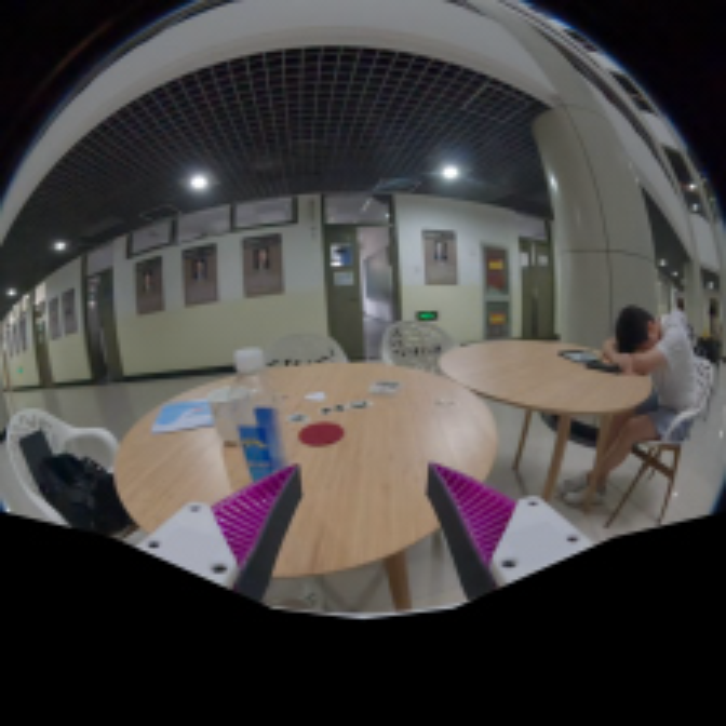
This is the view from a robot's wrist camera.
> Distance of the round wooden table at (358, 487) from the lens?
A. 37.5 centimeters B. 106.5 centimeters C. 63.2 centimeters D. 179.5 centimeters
A
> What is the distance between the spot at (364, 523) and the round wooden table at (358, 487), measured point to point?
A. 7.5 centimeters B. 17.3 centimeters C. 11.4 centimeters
A
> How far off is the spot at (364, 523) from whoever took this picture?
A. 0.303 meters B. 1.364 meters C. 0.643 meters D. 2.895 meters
A
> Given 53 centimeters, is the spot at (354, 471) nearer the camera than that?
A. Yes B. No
A
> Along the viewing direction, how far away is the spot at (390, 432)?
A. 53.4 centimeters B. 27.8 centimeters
A
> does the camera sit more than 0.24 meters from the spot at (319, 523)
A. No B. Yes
B
